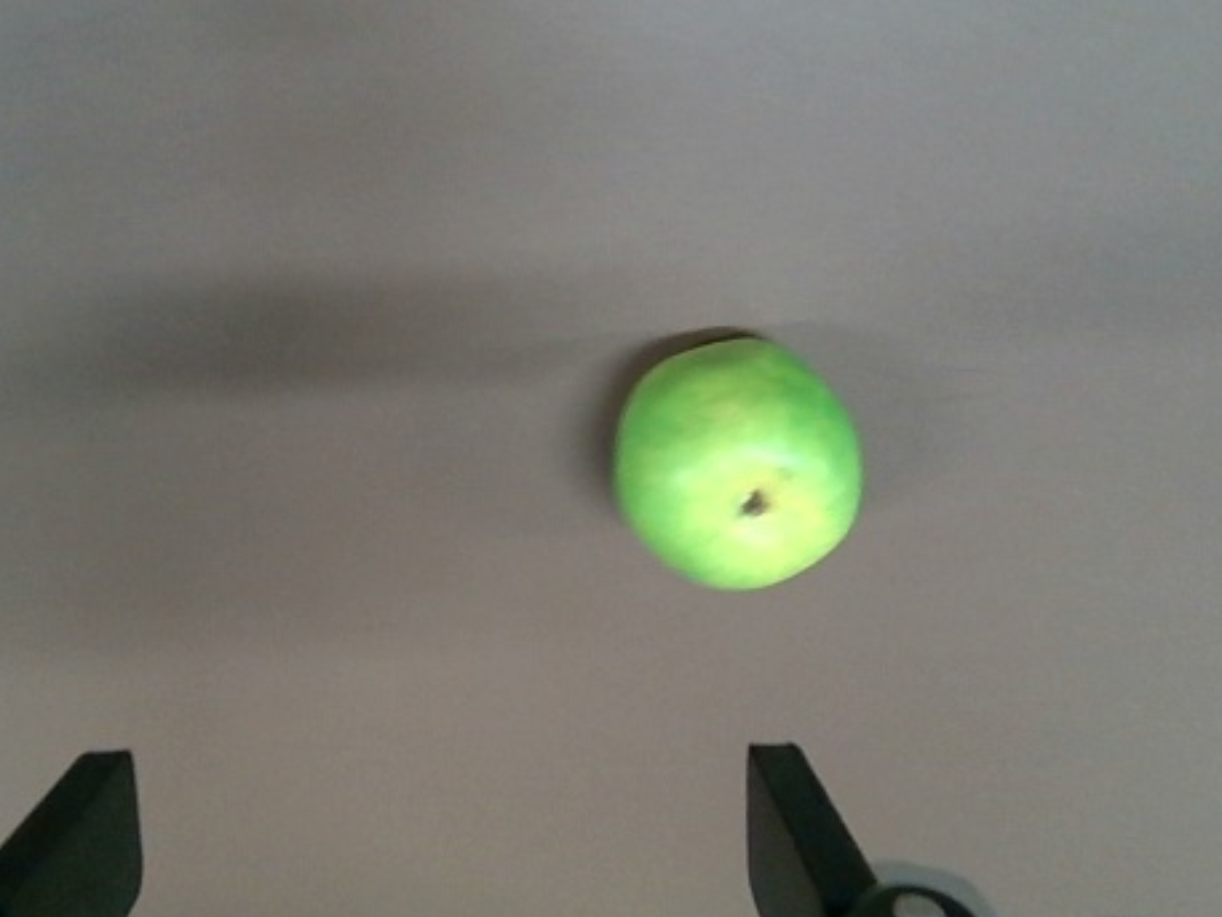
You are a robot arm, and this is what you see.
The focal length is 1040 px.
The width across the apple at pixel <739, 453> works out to 7.6 cm.
